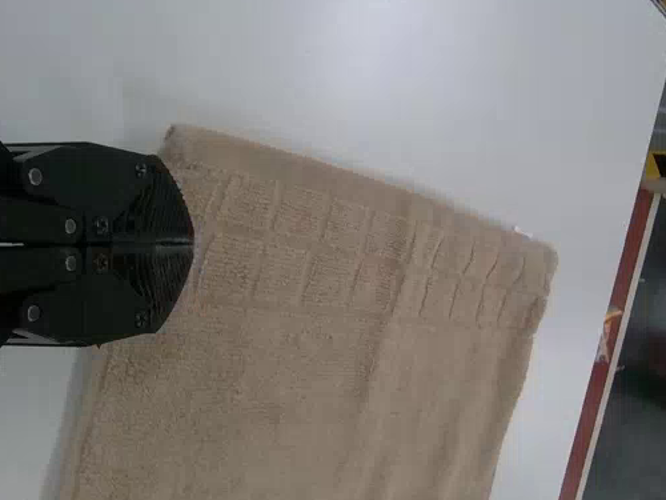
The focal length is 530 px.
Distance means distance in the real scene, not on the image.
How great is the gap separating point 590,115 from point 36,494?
42.2 cm

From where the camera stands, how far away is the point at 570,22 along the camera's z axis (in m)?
0.354

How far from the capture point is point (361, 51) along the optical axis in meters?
0.253

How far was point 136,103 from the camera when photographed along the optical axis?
0.646 feet

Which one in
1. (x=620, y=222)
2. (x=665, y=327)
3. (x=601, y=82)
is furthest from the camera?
(x=665, y=327)

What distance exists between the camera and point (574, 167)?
40.1 cm

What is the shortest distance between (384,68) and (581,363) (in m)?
0.372

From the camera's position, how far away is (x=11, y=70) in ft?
0.564

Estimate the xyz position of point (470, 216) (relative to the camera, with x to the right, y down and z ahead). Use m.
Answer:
(0.090, -0.022, 0.334)

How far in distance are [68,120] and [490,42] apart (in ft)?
0.781

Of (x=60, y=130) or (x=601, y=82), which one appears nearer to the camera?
(x=60, y=130)

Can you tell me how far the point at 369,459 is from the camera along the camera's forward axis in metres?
0.328

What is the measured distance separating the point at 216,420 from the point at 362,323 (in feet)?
0.306

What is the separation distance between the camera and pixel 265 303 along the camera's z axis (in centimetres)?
25.2

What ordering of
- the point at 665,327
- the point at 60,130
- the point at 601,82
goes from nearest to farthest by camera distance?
the point at 60,130 → the point at 601,82 → the point at 665,327

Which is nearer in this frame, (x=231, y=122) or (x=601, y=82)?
(x=231, y=122)

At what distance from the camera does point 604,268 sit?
474 mm

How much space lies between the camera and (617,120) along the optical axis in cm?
42.8

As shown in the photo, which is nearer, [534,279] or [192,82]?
[192,82]

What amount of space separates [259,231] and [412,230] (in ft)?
0.329

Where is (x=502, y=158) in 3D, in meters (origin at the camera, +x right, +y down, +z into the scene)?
(0.113, -0.061, 0.341)

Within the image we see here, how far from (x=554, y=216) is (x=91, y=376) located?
33.7 cm

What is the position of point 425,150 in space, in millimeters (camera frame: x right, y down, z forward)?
(53, -57, 296)
